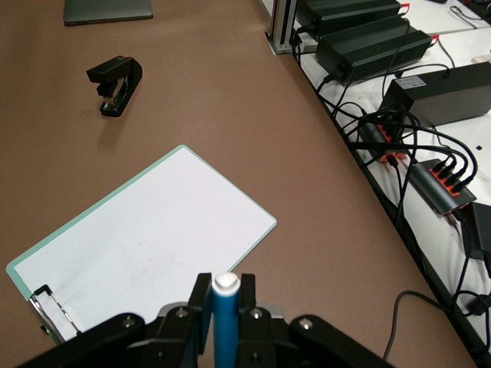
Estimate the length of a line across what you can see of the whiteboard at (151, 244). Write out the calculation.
True size: about 28.2 cm
Endpoints: (63, 306), (235, 187)
Size in pixels = sqrt((235 - 63)^2 + (306 - 187)^2) = 209 px
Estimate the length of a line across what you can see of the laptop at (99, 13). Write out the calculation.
True size: about 21.5 cm
Endpoints: (64, 13), (152, 13)
Size in pixels = 152 - 64 = 88 px
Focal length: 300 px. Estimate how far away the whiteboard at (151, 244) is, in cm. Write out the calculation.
Distance from the camera = focal length * true size / size in pixels = 300 * 28.2 / 209 = 40.5 cm
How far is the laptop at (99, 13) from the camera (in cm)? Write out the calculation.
Distance from the camera = focal length * true size / size in pixels = 300 * 21.5 / 88 = 73.3 cm
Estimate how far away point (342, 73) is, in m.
0.64
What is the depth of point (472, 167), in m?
0.54
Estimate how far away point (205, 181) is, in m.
0.49
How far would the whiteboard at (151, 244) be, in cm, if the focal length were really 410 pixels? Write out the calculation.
Distance from the camera = focal length * true size / size in pixels = 410 * 28.2 / 209 = 55.3 cm
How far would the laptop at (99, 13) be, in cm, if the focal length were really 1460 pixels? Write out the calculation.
Distance from the camera = focal length * true size / size in pixels = 1460 * 21.5 / 88 = 356.7 cm
